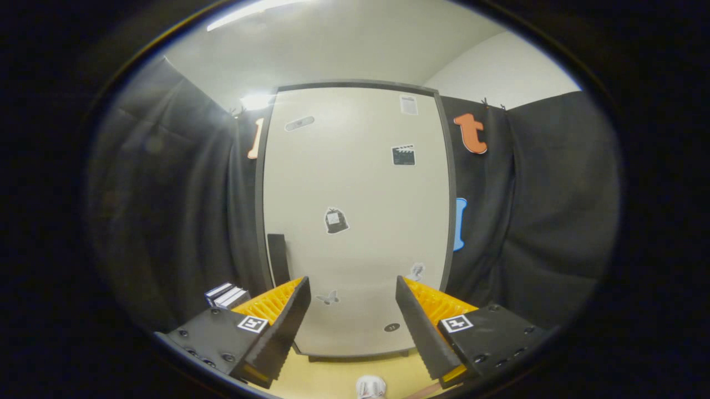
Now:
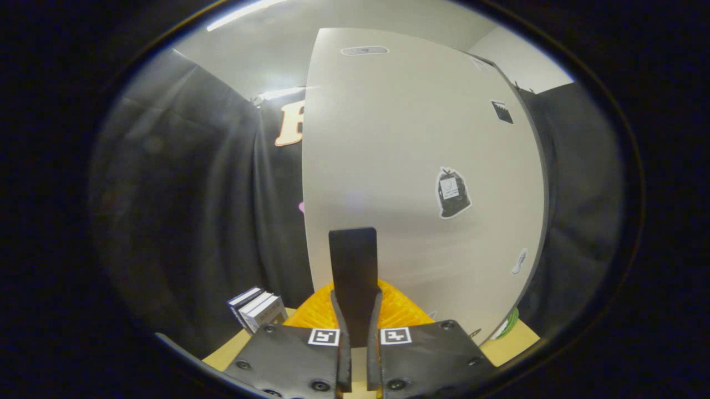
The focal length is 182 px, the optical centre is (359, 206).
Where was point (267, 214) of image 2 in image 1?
[237, 219]
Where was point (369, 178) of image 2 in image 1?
[290, 210]
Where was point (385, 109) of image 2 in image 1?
[304, 164]
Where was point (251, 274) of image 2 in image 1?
[224, 272]
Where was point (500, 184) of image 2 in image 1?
[383, 214]
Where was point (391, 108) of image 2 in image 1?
[308, 163]
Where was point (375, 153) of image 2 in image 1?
[294, 195]
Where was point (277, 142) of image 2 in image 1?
[249, 154]
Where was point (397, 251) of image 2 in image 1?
[306, 254]
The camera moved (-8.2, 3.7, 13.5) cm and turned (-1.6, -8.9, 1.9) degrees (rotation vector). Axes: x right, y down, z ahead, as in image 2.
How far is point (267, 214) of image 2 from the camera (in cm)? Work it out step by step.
Match in image 1: (237, 219)
Lens distortion: too large to triangulate
Estimated depth ≈ 87.8 cm
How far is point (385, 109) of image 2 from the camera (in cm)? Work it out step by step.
Match in image 1: (304, 164)
Lens distortion: too large to triangulate
Estimated depth ≈ 18.1 cm
